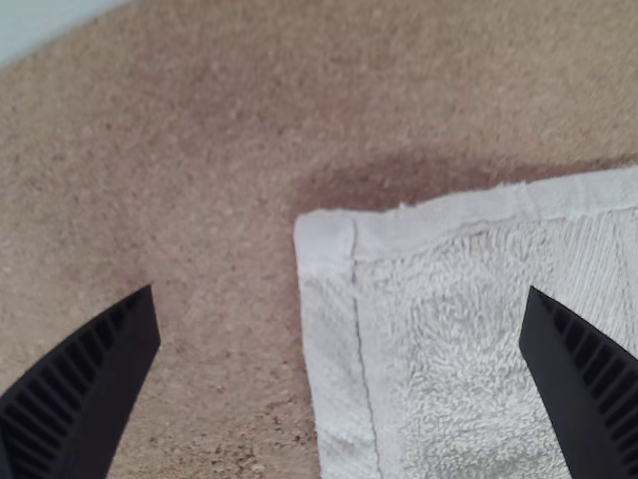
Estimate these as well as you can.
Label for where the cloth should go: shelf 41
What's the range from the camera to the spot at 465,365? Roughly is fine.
Maybe 131 millimetres.
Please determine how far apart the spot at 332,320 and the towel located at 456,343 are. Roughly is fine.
About 30 millimetres, straight-line.
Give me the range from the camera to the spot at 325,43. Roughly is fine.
The spot at 325,43 sits about 128 millimetres away.
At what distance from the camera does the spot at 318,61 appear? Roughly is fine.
Somewhere near 128 millimetres.
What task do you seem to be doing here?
I seem to be reaching for the corner of a cloth, perhaps to pick it up or fold it.
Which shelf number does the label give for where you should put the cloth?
The label says the cloth should go on shelf 41.
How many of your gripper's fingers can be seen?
Two fingers
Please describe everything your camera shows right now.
A white, towel-like cloth with a stitched hem lies on a speckled brown surface, with one of its corners near the middle of the view. Two dark, ridged gripper fingers come in from the lower left and lower right. A pale area shows in the upper left corner.
